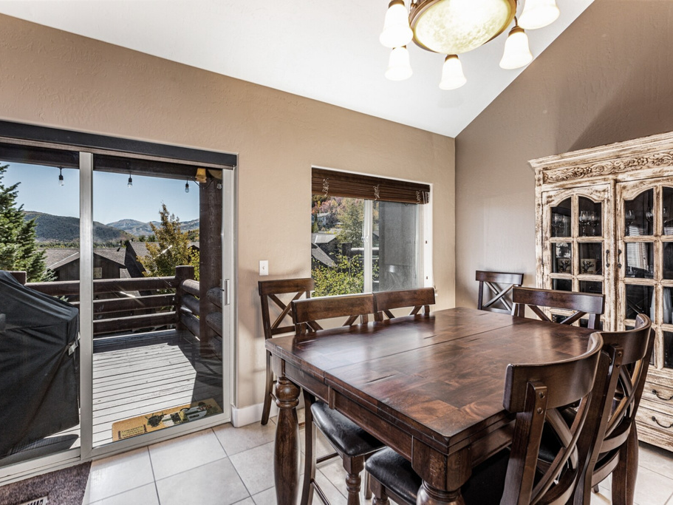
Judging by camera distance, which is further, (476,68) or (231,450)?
(476,68)

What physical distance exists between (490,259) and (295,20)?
2736 millimetres

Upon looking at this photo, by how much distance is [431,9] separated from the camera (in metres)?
1.31

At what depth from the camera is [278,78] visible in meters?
2.58

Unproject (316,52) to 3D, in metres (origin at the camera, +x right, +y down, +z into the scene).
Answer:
(-0.14, -1.42, 2.45)

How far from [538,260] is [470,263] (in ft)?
3.02

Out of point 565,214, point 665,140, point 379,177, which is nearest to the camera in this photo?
point 665,140

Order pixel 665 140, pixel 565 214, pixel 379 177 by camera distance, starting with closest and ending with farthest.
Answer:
pixel 665 140 < pixel 565 214 < pixel 379 177

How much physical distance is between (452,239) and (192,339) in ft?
9.19

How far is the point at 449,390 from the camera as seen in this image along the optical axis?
1.09 metres

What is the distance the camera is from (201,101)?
94.3 inches

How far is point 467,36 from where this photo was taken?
4.66 ft

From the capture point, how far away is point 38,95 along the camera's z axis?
192 centimetres

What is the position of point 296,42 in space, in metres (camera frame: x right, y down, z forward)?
(-0.27, -1.43, 2.34)

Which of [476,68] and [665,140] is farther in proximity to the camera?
[476,68]

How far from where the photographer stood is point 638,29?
2.52 m

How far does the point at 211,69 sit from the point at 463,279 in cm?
308

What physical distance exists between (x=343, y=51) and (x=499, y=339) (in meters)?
2.17

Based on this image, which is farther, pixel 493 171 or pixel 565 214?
pixel 493 171

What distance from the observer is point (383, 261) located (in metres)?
3.55

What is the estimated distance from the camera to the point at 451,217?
12.6 feet

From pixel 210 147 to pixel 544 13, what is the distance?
2027mm

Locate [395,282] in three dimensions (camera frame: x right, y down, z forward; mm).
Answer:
(631, 323, 3666)
